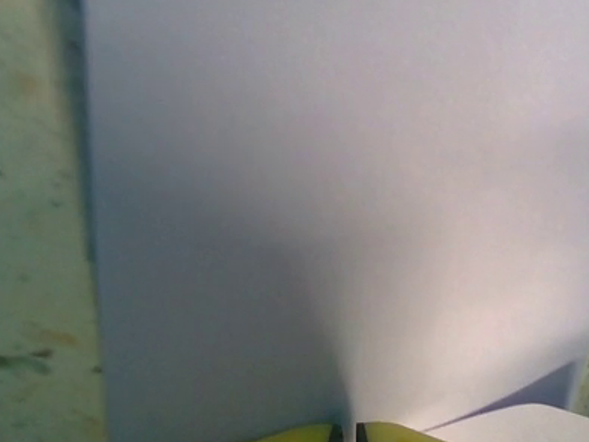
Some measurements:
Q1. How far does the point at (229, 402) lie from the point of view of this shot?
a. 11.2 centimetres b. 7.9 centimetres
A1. b.

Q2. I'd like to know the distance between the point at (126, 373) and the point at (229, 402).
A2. 1.5 centimetres

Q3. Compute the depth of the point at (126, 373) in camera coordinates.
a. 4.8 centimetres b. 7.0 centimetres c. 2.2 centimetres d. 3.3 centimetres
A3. b.

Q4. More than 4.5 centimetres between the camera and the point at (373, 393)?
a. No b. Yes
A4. b.

